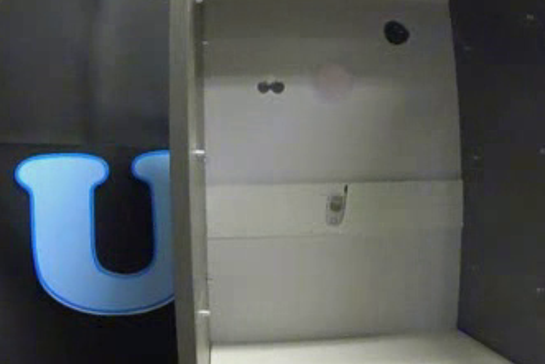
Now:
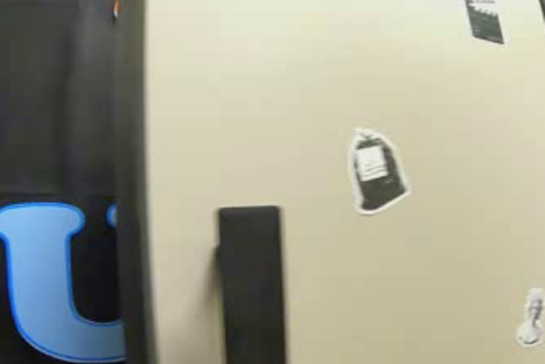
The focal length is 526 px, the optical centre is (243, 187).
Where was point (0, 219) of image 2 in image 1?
[25, 171]
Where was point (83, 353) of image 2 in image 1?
[106, 305]
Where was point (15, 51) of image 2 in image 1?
[41, 5]
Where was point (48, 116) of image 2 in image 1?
[74, 70]
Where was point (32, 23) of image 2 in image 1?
out of view
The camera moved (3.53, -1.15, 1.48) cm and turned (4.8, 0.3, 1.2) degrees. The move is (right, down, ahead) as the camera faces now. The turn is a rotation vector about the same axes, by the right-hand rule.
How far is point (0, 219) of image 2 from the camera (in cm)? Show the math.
In image 1: (25, 171)
Lens distortion: too large to triangulate
Estimated depth ≈ 80.8 cm
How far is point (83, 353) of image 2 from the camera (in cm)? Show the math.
In image 1: (106, 305)
Lens distortion: too large to triangulate
Estimated depth ≈ 80.3 cm
